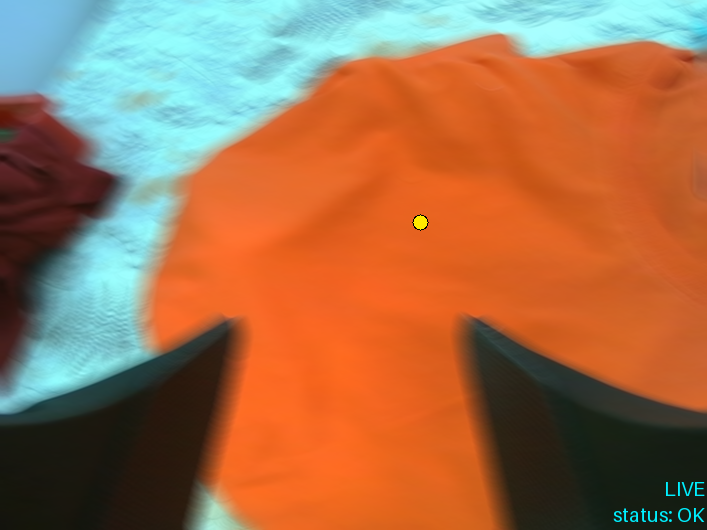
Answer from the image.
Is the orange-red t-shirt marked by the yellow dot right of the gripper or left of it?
Right, judging by the image.
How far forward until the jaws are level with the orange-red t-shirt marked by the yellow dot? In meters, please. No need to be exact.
0.15m forward.
